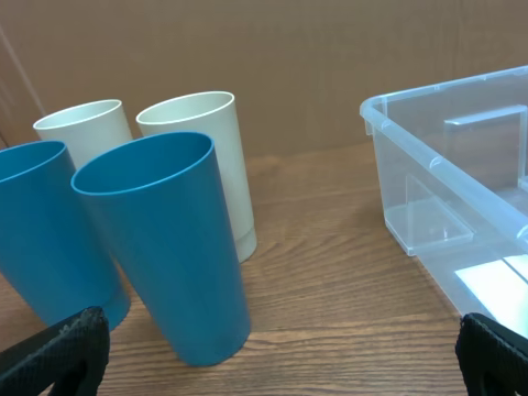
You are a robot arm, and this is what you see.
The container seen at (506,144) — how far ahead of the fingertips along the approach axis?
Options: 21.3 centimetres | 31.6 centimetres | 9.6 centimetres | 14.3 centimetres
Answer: 31.6 centimetres
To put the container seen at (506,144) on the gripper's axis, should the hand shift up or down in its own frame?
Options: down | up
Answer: down
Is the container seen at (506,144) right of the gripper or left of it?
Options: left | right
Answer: right
